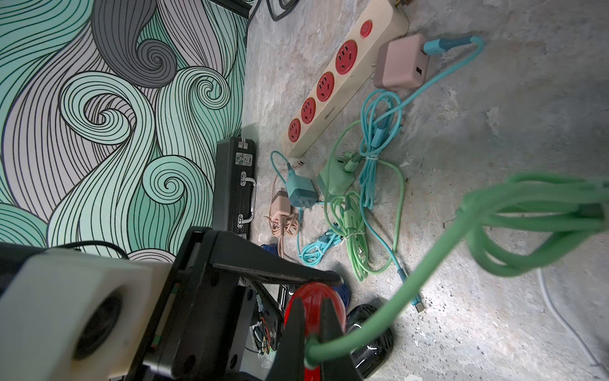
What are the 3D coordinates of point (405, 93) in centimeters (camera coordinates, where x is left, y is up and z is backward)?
(-10.4, 9.6, -23.3)

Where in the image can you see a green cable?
[438,259]

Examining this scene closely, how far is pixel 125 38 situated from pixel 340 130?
0.64 m

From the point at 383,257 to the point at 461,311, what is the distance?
8.3 cm

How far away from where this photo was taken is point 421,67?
0.21 meters

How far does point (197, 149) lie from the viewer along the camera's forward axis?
67.5 cm

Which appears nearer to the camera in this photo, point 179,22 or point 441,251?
point 441,251

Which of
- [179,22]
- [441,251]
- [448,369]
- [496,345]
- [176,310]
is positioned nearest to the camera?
[441,251]

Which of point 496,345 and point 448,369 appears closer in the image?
point 496,345

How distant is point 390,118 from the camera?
0.23 m

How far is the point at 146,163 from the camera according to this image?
607 mm

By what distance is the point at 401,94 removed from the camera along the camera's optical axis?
0.773 ft

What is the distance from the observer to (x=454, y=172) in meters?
0.19

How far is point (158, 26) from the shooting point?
585 millimetres

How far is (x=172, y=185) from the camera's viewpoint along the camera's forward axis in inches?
25.54

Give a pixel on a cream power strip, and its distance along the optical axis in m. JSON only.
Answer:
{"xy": [329, 89], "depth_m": 0.289}

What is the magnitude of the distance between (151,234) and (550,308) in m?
0.80

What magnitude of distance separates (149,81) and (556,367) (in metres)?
0.85

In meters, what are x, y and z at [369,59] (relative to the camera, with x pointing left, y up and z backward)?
(-0.070, 0.140, -0.250)
